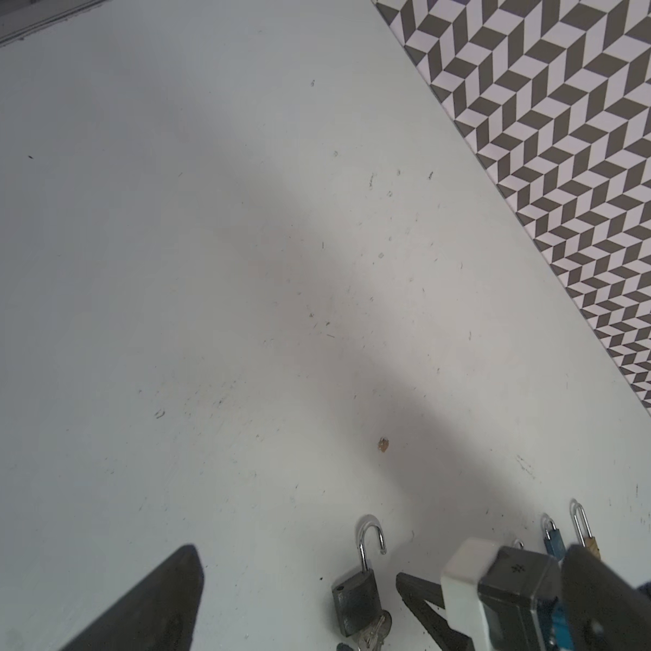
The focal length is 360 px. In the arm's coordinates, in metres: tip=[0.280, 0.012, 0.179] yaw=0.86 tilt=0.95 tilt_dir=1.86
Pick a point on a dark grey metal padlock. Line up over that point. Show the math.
Dark grey metal padlock: pixel (358, 606)
Spot straight below the gripper: (209, 515)
Offset right in the image: about 0.103 m
Offset up in the image: about -0.061 m
Image right, in the arm's axes = (cos(yaw), sin(yaw)) = (cos(0.86), sin(0.86)) = (0.652, 0.758)
Image up, in the arm's axes = (-sin(yaw), cos(yaw)) = (-0.758, 0.652)
Move = offset right * image right + offset up * image up = 0.103 * (0.652, 0.758) + (-0.061) * (-0.758, 0.652) = (0.113, 0.038) m
New position = tip + move = (0.280, 0.012) + (0.113, 0.038) = (0.393, 0.050) m
Distance to move = sqrt(0.113^2 + 0.038^2) = 0.119 m
Lined up to begin with (within 0.02 m)? 0.119 >= 0.02, so no
